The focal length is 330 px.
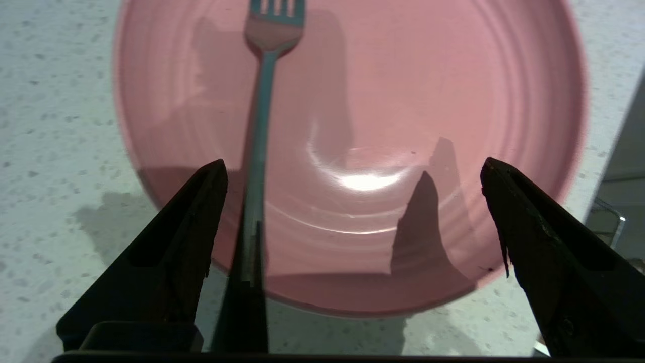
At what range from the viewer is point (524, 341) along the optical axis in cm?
15.6

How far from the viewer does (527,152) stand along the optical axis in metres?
0.15

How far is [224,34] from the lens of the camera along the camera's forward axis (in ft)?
0.49

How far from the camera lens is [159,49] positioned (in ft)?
0.45

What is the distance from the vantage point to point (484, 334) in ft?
0.50

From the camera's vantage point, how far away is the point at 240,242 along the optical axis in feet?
0.44

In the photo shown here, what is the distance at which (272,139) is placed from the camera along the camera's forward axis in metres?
0.15

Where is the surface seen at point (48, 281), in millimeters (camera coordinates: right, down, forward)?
(-114, 40, 137)

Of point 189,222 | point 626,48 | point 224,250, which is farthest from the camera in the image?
point 626,48

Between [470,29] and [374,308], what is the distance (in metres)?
0.14

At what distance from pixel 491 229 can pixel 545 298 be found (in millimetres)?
64

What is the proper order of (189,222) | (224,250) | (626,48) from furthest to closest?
(626,48), (224,250), (189,222)

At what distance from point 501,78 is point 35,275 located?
0.23 m

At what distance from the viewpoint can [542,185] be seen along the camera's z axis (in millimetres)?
142

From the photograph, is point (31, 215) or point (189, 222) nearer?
point (189, 222)

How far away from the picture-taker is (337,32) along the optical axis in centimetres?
15.6

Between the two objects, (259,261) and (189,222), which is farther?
(259,261)

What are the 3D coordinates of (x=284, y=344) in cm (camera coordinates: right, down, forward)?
(-1.6, 7.0, 14.4)

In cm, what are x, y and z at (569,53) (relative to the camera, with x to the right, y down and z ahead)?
(11.1, -5.9, 14.5)

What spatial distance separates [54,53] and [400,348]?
0.681 ft

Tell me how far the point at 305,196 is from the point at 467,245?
2.92 inches
